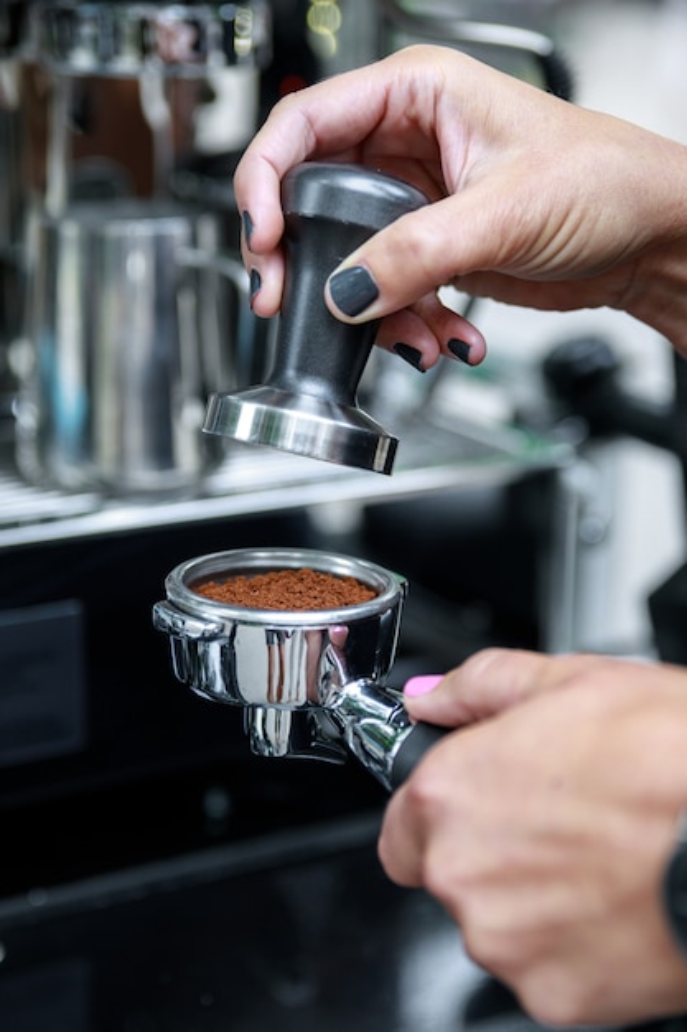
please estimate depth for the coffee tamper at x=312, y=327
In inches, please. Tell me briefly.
About 26.0 inches.
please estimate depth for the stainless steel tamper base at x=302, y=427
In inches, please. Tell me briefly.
About 25.2 inches.
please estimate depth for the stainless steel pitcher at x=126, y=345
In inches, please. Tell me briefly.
About 36.9 inches.
